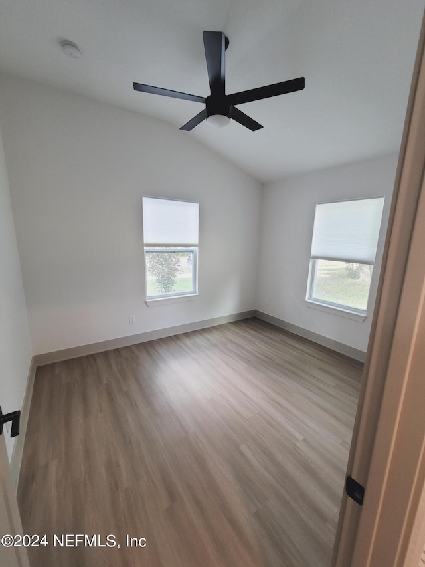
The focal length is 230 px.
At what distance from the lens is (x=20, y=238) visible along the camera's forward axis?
2.53m

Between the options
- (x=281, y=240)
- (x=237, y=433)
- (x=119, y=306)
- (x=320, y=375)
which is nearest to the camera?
(x=237, y=433)

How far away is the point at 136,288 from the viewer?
3.34 m

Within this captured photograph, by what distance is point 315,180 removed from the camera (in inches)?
134

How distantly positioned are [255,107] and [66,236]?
261 cm

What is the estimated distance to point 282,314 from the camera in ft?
13.6

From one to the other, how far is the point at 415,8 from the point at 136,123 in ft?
9.13

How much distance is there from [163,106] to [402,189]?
10.5ft

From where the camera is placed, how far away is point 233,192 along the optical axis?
396cm

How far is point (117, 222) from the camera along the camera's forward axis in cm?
306

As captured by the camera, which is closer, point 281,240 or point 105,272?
point 105,272

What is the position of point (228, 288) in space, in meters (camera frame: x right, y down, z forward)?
(0.29, 0.10, 4.27)

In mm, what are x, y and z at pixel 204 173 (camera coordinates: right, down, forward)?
(-122, -1755, 3609)

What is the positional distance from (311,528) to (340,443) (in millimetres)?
705

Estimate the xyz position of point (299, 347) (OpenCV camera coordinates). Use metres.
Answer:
(1.32, 0.97, 3.42)

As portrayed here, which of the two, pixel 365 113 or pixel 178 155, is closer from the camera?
pixel 365 113

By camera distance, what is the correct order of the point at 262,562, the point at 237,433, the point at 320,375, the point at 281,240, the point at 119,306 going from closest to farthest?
the point at 262,562 < the point at 237,433 < the point at 320,375 < the point at 119,306 < the point at 281,240

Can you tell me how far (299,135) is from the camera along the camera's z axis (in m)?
2.68

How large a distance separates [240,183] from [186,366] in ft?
10.3

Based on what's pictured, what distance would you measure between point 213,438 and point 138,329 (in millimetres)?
2058

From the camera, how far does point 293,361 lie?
304cm

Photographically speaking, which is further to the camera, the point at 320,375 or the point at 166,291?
the point at 166,291

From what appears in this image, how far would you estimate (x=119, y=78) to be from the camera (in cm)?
230
